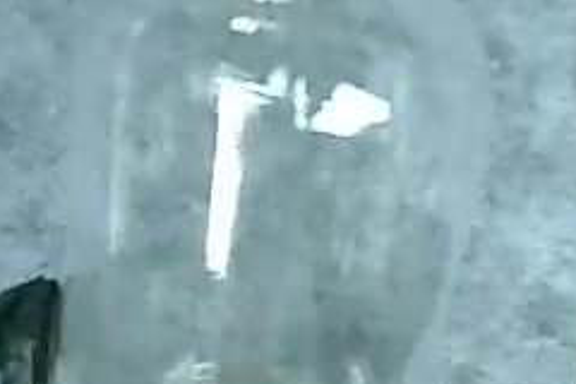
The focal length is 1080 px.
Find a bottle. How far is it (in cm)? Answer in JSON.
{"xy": [279, 102], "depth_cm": 12.5}
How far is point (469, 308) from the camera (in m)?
0.143
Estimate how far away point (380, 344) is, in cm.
14.0
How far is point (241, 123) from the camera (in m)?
0.127
